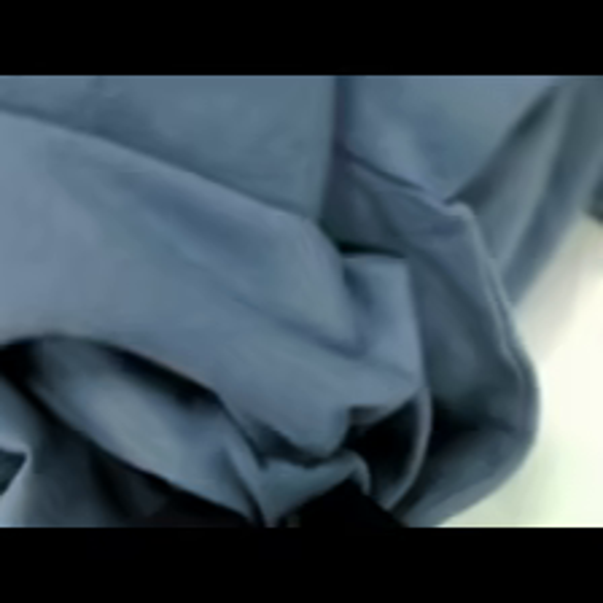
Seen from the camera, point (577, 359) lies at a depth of 15.9 centimetres.
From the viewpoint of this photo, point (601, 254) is 15.2 centimetres away.
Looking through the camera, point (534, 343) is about 16.1 centimetres away.
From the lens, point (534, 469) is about 17.0 centimetres away.
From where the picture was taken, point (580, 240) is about 15.3 centimetres away.
